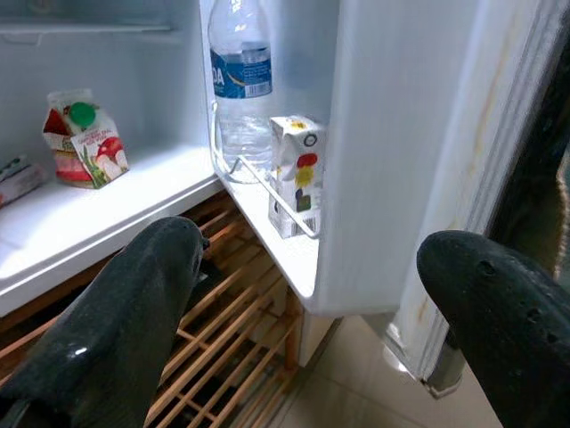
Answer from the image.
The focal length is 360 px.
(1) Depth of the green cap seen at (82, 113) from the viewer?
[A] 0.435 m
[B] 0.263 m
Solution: A
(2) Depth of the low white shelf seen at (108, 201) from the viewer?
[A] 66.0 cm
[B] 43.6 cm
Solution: B
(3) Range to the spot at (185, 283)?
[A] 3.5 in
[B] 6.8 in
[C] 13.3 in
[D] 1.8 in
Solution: A
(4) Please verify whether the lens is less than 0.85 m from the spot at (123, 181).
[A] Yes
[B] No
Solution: A
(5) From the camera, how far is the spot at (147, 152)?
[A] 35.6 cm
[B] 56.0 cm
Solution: B
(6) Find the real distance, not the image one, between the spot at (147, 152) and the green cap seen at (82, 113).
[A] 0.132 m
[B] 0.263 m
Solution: A
